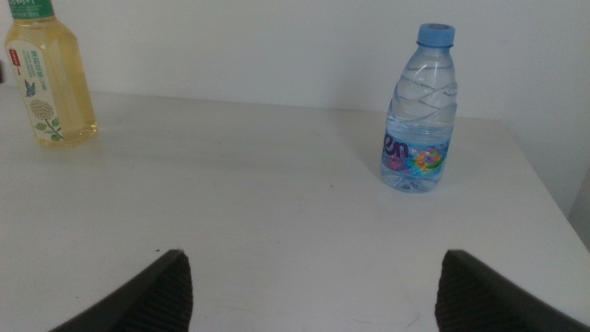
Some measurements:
| excess range of point (363, 68) relative to the tea bottle near (46, 85) | 12.3 cm |
| depth at point (230, 225) | 38.8 cm |
| distant one of point (307, 189), point (325, 249) | Point (307, 189) |
| camera-to-point (370, 60) distance | 58.8 cm |
